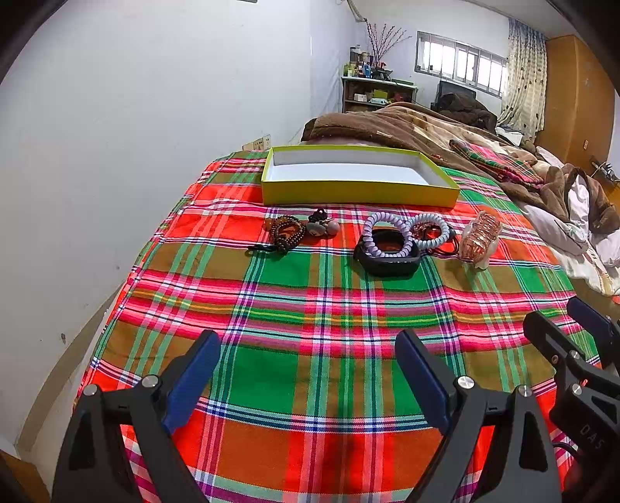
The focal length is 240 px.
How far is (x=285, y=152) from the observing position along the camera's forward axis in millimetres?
379

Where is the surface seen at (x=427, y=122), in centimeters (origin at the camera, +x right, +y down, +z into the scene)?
(50.7, -60.1, 76.9)

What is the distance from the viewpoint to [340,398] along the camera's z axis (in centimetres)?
13.3

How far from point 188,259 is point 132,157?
2.425 ft

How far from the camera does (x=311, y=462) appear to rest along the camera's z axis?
0.103 meters

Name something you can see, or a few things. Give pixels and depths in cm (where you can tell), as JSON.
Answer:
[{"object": "black band", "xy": [387, 260]}, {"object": "empty yellow-green box", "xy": [360, 193], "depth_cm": 28.3}, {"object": "shelf", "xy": [376, 92], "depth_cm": 184.4}, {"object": "plaid cloth", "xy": [310, 309], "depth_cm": 18.5}, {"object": "brown bead bracelet", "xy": [288, 231]}, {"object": "brown blanket", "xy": [426, 128], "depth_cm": 75.1}]

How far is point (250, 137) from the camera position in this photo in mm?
1139

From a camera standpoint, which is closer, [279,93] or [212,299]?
[212,299]

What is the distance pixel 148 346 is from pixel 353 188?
27.3 cm

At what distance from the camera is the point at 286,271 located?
0.213m

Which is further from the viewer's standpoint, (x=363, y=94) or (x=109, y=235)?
(x=363, y=94)

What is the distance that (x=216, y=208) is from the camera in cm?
28.4

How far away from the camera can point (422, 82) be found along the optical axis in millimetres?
1739

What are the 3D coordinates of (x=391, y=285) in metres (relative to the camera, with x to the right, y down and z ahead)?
(0.075, 0.017, 0.199)

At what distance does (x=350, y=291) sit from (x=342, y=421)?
106 mm

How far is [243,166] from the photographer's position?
15.25 inches

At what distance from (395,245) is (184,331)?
21.4cm

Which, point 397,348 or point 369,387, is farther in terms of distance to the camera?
point 369,387
